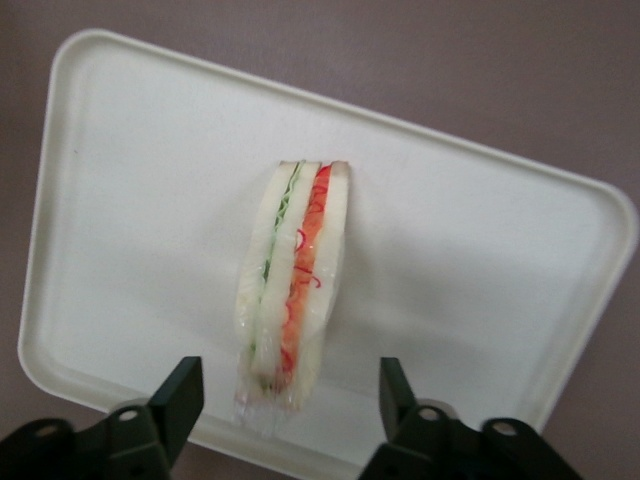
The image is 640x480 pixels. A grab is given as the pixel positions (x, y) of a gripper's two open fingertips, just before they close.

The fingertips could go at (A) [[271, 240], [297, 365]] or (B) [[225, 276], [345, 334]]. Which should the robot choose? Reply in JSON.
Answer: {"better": "B", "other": "too_narrow"}

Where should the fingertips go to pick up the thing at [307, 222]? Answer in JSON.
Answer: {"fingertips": [[227, 279], [357, 290]]}

